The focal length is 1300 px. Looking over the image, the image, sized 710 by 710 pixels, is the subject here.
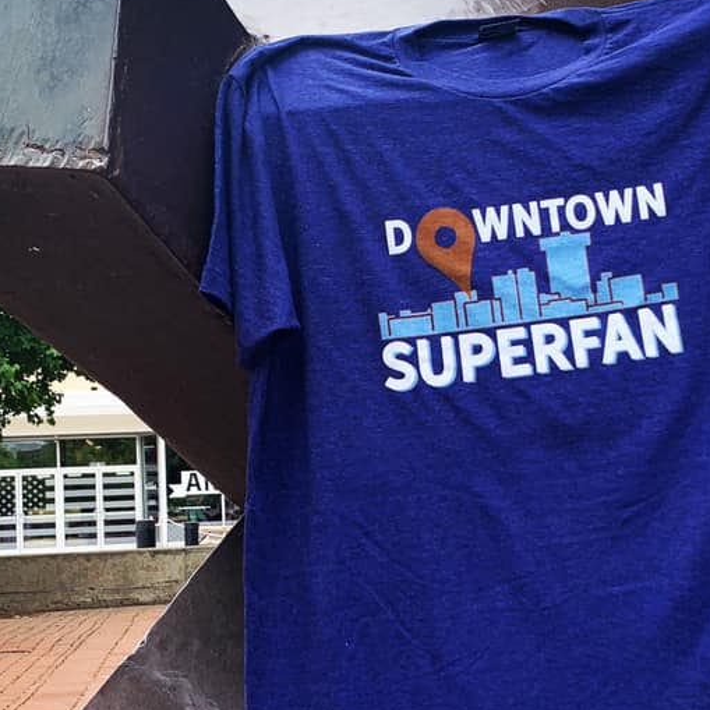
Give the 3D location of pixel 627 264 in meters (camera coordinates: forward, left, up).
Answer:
(1.69, -0.35, 0.12)

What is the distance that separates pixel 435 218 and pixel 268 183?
0.23m

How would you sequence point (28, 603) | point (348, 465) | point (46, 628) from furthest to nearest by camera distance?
point (28, 603) > point (46, 628) > point (348, 465)

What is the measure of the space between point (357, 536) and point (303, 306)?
0.31 metres

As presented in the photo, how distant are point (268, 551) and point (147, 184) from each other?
1.63 ft

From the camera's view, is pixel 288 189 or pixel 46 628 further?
pixel 46 628

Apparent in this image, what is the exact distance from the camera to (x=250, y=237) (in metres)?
1.73

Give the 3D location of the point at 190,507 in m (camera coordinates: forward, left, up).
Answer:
(27.53, 3.49, -3.23)

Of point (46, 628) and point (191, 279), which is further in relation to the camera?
point (46, 628)

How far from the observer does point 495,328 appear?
168cm

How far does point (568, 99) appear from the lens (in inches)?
69.4

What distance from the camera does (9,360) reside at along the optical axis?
50.1 ft

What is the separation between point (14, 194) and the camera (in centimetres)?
173

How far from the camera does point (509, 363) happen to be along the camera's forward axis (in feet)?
5.47

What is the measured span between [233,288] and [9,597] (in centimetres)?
1599

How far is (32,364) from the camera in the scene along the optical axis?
15.5 metres

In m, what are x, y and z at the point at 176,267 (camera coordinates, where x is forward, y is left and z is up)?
(1.77, 0.24, 0.12)

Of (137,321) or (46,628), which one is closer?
(137,321)

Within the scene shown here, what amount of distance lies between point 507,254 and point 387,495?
0.35m

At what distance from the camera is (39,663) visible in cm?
1087

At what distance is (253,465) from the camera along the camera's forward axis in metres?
1.70

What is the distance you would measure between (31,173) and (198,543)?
1954 centimetres

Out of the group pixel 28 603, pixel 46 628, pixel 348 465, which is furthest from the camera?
pixel 28 603
